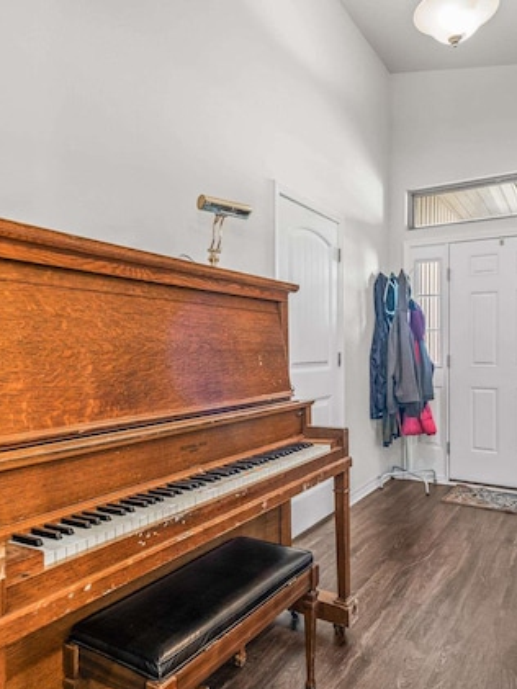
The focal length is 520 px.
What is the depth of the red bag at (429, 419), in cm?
421.5
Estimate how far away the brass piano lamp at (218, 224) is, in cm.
212.1
